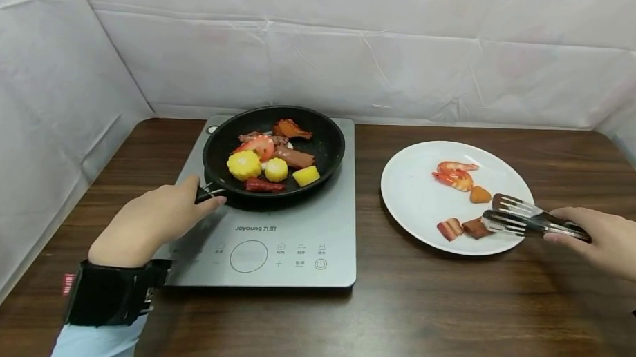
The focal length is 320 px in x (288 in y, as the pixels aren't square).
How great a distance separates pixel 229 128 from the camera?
1.739ft

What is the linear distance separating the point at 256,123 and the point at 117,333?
35.4 centimetres

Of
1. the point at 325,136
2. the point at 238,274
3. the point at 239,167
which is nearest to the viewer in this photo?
the point at 238,274

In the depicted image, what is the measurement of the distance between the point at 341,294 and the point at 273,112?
332mm

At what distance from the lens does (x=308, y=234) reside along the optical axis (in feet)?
1.471

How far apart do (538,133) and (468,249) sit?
1.327 ft

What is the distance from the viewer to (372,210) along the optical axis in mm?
532

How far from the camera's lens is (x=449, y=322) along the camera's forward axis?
411 mm

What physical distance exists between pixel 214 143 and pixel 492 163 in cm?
46.8

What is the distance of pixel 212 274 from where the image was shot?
1.394 ft

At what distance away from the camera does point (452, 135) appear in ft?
2.190

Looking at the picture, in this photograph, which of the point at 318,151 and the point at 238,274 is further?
the point at 318,151

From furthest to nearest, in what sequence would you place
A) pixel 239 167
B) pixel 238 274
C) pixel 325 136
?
pixel 325 136, pixel 239 167, pixel 238 274

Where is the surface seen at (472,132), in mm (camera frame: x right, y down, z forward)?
(354, -117, 696)

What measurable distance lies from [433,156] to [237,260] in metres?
0.367

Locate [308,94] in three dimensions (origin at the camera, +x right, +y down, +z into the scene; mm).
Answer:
(-18, -176, 600)

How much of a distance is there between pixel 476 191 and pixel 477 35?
0.284 m

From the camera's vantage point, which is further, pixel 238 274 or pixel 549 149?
pixel 549 149

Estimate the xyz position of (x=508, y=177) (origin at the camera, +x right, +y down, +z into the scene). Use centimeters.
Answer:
(31.2, 0.0, 50.1)

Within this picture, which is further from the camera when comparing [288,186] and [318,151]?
[318,151]

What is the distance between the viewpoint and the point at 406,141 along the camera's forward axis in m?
0.660

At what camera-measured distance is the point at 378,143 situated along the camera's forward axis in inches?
25.83

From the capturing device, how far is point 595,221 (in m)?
0.362
